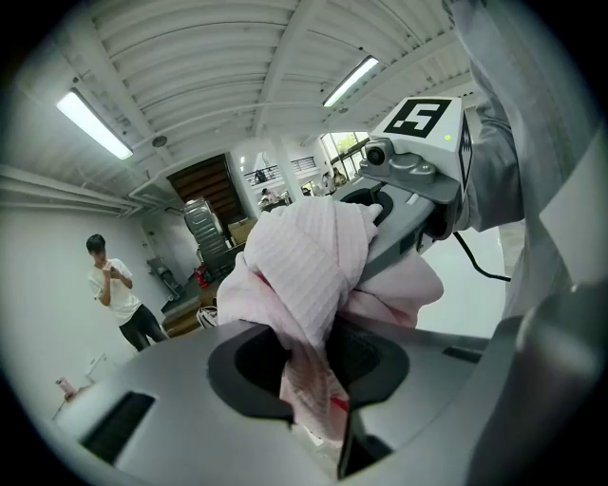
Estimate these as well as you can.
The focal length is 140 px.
(1) Estimate, in the real 3D scene, the distance from the spot at 331,114 to the spot at 206,227. (in m)
Solution: 3.87m.
(2) Which of these two is further from the camera: the spot at 206,227, the spot at 331,114?
Solution: The spot at 331,114.
(3) Between the spot at 184,184 and the spot at 300,130, which is nearer the lens?
Solution: The spot at 184,184.
(4) Distance between the spot at 199,273 and the spot at 184,184 please
(in m)
Solution: 2.00m.
(5) Estimate how far from the lens the spot at 208,212 is. (in m)
Solution: 2.47m.
(6) From where this photo was taken, how far away is the spot at 237,235, in m?
Solution: 2.52m.
(7) What's the spatial distance between the spot at 300,130 and the spot at 237,235, in m?
Solution: 2.82m.
(8) How far away from the viewer does the spot at 199,273 sit, in m?
Solution: 2.56m.
